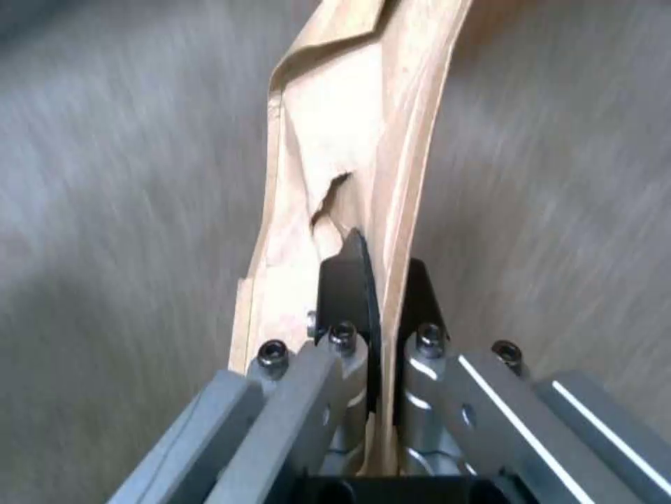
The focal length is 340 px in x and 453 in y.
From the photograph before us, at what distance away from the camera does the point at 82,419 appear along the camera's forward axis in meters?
0.28

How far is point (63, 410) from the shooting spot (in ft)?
0.92

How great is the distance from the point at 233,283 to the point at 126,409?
115 millimetres

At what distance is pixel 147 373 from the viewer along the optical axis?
0.950 ft

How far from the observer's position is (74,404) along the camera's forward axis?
0.28 m

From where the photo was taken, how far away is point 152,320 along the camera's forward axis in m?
0.30

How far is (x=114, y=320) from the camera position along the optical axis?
1.003ft

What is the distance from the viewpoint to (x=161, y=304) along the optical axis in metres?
0.31

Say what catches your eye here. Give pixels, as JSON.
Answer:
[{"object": "bag", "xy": [336, 174]}]

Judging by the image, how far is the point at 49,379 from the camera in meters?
0.29

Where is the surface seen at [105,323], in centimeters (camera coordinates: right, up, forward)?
(-20.9, -4.9, 30.5)

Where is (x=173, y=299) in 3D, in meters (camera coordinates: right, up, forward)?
(-0.150, -0.033, 0.310)
